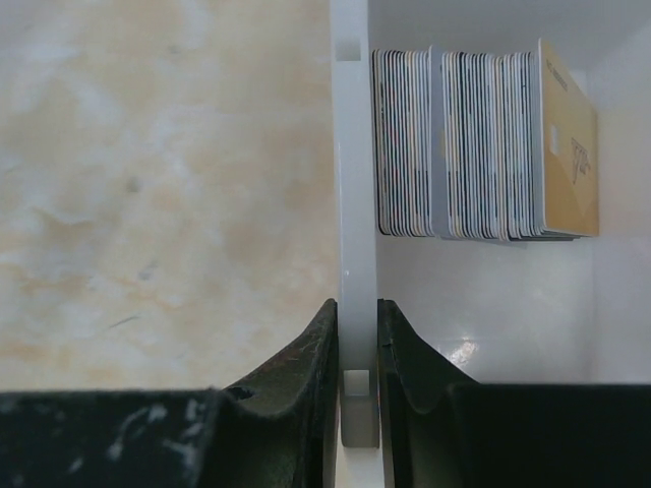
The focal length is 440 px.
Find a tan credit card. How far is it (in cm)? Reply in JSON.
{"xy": [570, 126], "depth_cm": 14.2}
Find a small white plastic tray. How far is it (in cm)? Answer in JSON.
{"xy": [639, 305], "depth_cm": 16.1}
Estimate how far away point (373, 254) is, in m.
0.116
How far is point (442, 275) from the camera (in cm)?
19.4
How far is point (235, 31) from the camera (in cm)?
19.4
